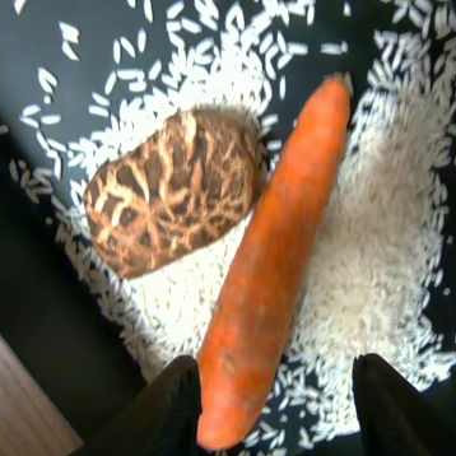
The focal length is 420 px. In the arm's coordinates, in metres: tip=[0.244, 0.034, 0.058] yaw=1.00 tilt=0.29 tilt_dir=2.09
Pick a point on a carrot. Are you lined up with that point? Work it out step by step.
Carrot: at (251, 322)
Going straight down, the gripper lands at: (257, 307)
Gap right in the picture ~ -0.003 m
Gap up in the picture ~ -0.005 m
Picture right, in the arm's axes = (cos(yaw), sin(yaw)) = (cos(1.00), sin(1.00)) = (0.540, 0.841)
Picture up, in the arm's axes = (-sin(yaw), cos(yaw)) = (-0.841, 0.540)
Move = gap right * picture right + gap up * picture up = -0.003 * (0.540, 0.841) + (-0.005) * (-0.841, 0.540) = (0.003, -0.005) m
Goal = tip + move = (0.244, 0.034) + (0.003, -0.005) = (0.247, 0.029) m
Distance to move = sqrt(0.003**2 + (-0.005)**2) = 0.006 m
Lined up (within 0.02 m)? 0.006 < 0.02, so yes
